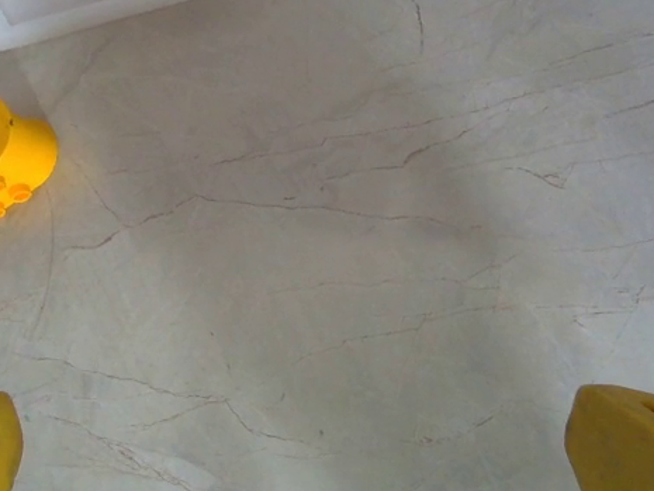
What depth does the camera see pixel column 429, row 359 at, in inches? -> 8.2 in
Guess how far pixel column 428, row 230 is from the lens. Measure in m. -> 0.216 m
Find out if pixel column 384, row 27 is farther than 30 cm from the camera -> No
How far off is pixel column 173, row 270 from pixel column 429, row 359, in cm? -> 11.1 cm
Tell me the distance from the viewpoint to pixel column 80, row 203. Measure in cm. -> 24.8 cm
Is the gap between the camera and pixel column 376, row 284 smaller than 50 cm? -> Yes
